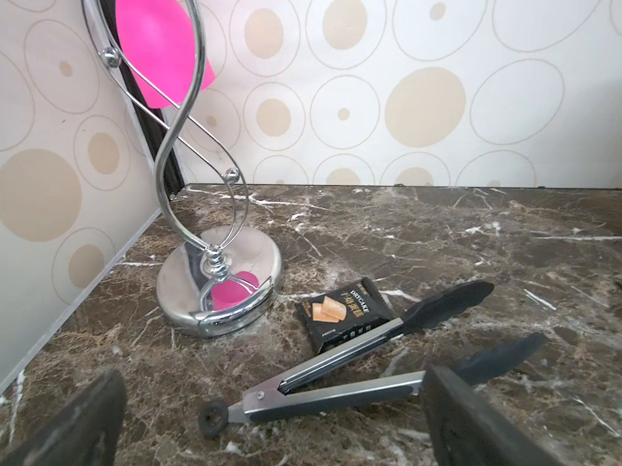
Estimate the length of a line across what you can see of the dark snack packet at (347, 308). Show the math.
Real size ~ 8.0 cm
Endpoints: (306, 328), (380, 294)
Size in the image = sqrt((380 - 306)**2 + (328 - 294)**2) = 81 px
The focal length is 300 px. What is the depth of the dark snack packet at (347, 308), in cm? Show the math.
Distance = focal length * real size / size in the image = 300 * 8.0 / 81 = 29.6 cm
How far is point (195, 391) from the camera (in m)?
0.251
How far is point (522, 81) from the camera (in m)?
0.384
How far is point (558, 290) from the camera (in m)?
0.280
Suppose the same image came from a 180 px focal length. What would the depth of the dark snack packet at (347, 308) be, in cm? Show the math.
Distance = focal length * real size / size in the image = 180 * 8.0 / 81 = 17.8 cm
